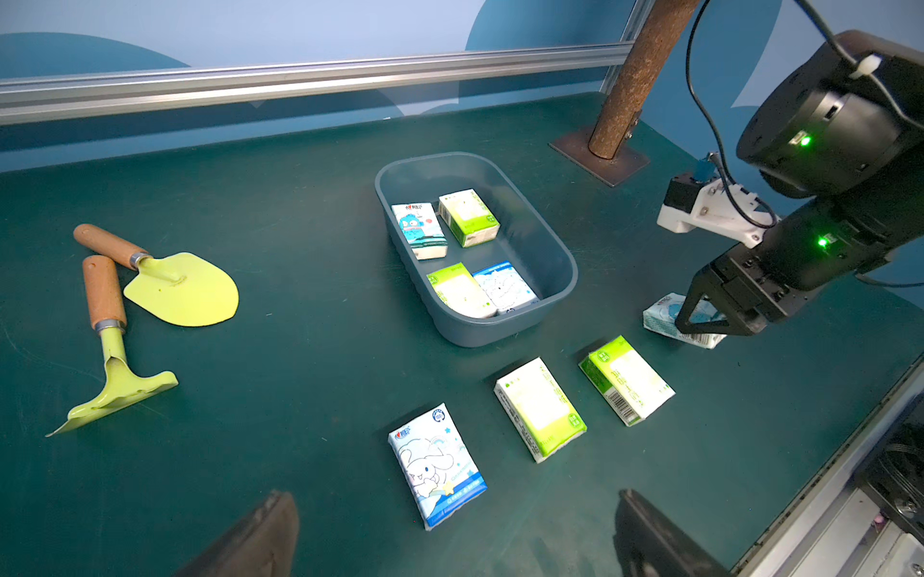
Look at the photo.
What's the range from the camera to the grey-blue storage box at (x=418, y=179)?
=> approximately 16.2 inches
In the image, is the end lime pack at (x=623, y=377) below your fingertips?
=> no
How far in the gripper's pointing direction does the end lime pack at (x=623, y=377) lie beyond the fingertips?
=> approximately 7.4 inches
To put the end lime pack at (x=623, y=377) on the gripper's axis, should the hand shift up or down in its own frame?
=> down
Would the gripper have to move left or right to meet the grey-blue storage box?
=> left
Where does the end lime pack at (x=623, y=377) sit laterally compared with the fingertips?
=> 6.4 inches right
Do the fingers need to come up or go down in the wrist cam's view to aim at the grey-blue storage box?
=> up
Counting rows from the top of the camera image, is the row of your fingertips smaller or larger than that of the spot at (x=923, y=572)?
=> smaller
